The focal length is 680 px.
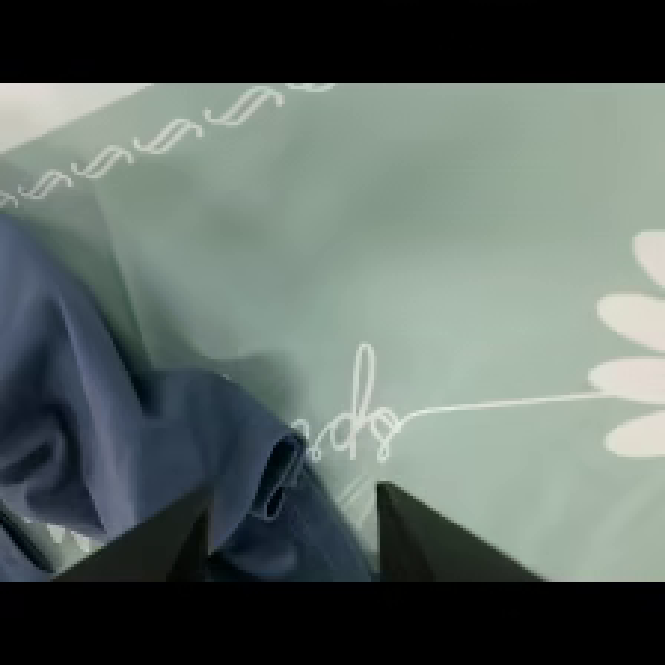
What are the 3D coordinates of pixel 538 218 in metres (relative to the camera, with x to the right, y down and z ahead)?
(0.077, -0.047, 0.210)

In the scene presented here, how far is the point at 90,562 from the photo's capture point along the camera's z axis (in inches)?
5.42

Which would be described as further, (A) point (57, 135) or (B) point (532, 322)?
(A) point (57, 135)

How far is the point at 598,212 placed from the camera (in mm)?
201

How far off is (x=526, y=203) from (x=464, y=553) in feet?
0.384

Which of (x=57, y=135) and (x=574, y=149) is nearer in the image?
(x=574, y=149)

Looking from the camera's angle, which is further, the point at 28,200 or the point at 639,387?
the point at 28,200

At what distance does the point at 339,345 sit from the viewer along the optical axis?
25.7cm

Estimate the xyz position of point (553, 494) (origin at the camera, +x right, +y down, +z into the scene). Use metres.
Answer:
(0.092, 0.043, 0.236)

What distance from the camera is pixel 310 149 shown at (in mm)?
236

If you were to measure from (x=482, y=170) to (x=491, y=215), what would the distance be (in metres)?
0.014

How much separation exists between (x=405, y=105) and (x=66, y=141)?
0.150 metres

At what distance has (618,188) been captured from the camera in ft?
0.644

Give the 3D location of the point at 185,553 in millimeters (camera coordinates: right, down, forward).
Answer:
(-24, 43, 159)

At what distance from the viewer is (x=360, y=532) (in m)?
0.282

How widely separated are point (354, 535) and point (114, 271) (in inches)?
6.06

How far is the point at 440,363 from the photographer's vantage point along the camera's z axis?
239mm

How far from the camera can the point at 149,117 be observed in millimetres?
265

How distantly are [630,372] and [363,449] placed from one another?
9.9 cm

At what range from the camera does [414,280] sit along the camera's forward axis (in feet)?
0.771

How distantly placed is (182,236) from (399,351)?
10.0 centimetres
